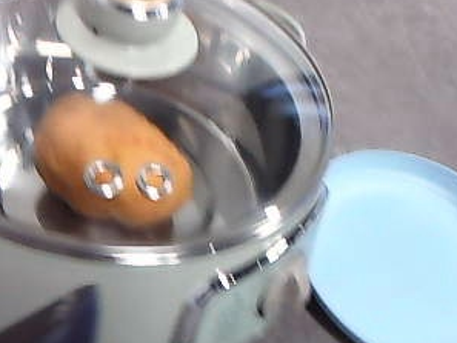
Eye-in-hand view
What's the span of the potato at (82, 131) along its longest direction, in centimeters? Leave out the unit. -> 9.3
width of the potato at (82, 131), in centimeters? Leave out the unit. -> 6.6
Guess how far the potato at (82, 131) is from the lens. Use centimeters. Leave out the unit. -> 39.1
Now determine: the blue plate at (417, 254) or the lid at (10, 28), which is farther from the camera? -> blue plate
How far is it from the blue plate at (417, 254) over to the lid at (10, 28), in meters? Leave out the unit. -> 0.324
